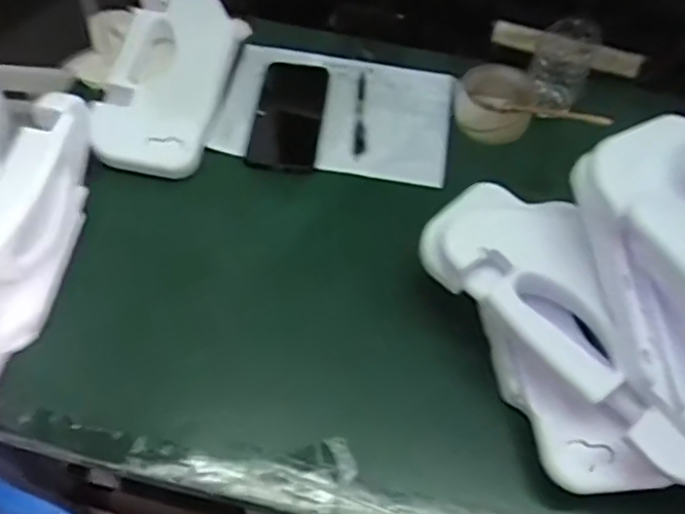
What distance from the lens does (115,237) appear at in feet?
1.99

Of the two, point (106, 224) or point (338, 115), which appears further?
point (338, 115)

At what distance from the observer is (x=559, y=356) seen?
18.48 inches

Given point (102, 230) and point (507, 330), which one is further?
point (102, 230)

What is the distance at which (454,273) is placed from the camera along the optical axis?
0.52m

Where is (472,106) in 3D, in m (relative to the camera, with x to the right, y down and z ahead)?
(0.163, -0.189, 0.773)

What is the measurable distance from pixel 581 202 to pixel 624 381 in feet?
0.54

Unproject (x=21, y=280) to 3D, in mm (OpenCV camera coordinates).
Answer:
(-259, 19, 496)

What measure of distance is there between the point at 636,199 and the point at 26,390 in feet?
1.96

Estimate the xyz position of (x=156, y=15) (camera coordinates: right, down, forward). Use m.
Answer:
(-0.217, -0.282, 0.721)

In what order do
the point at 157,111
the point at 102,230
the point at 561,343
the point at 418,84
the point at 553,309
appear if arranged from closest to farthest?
the point at 561,343 → the point at 553,309 → the point at 102,230 → the point at 157,111 → the point at 418,84

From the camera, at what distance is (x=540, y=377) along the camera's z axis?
48.8cm

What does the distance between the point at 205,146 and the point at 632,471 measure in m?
0.51

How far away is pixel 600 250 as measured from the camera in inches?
19.64

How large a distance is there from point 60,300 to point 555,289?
45.7 centimetres

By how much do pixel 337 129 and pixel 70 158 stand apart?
0.30m

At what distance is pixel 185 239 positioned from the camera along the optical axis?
609 mm

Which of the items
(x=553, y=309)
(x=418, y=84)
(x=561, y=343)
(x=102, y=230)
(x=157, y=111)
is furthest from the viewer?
(x=418, y=84)

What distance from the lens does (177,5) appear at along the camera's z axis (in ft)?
2.41

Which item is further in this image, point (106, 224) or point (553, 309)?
point (106, 224)

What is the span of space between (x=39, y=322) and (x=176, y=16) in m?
0.39

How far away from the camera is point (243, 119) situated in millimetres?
712

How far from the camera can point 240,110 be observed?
2.374 ft
